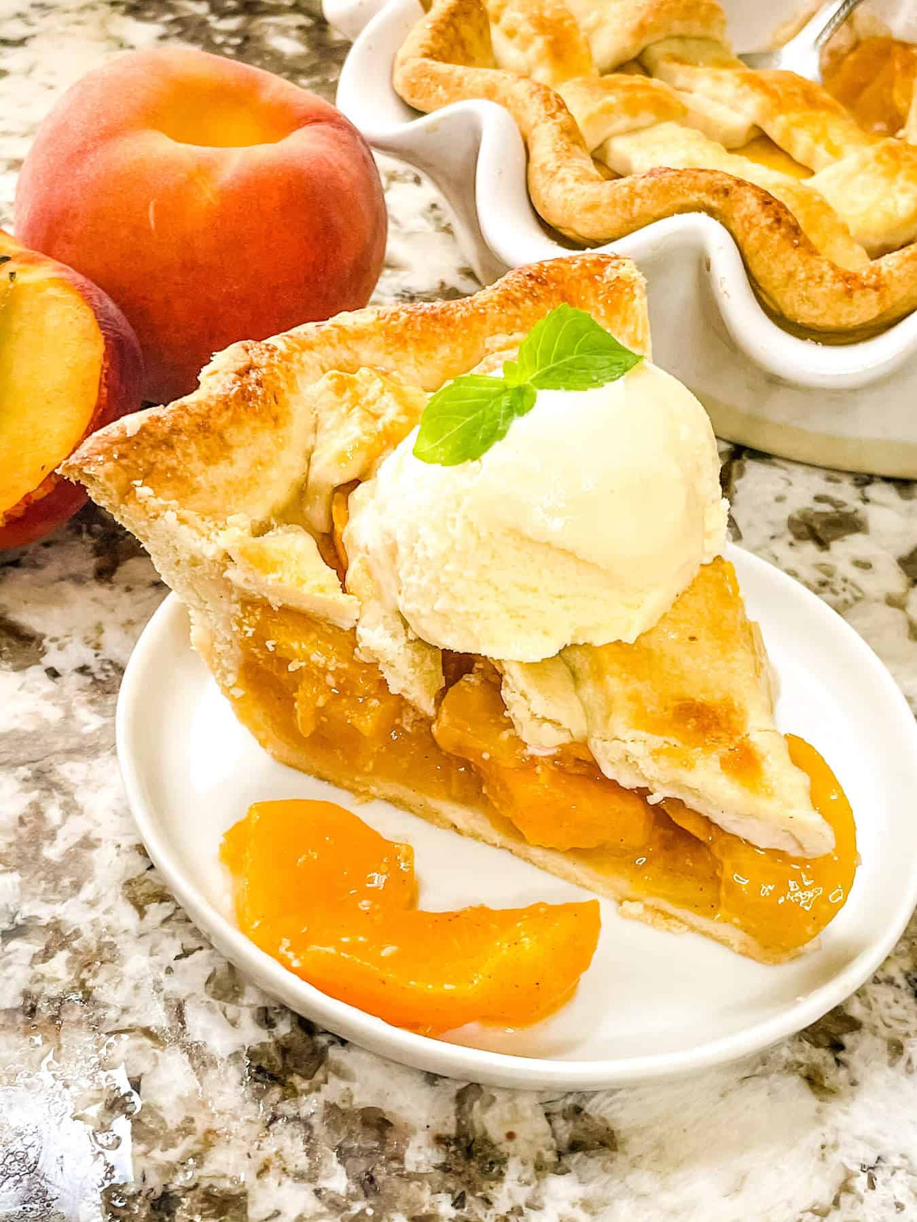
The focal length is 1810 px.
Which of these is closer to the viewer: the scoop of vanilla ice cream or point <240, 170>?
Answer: the scoop of vanilla ice cream
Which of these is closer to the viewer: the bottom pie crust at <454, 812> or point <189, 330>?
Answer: the bottom pie crust at <454, 812>
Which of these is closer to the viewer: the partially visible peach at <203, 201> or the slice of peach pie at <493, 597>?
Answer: the slice of peach pie
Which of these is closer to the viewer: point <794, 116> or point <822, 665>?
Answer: point <822, 665>
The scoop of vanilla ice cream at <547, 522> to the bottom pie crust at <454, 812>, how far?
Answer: about 54 mm
